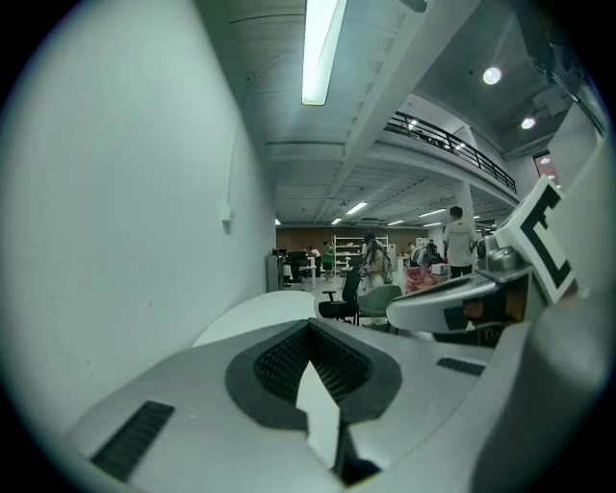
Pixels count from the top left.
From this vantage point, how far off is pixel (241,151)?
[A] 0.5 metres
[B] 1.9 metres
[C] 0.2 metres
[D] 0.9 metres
D
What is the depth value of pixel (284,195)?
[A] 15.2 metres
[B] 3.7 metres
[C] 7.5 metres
B
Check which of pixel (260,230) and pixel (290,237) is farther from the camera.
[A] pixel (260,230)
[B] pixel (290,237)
B
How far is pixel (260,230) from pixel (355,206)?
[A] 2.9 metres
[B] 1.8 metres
A
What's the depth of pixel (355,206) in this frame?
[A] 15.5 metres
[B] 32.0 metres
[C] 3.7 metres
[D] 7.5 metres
C
